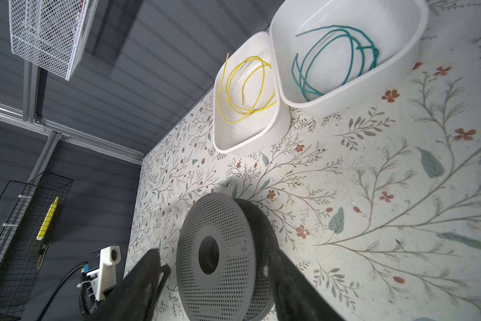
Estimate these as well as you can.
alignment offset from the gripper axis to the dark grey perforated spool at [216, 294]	4 mm right / 207 mm down
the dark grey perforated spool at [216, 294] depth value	269 mm
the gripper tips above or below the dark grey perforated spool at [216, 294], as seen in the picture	above
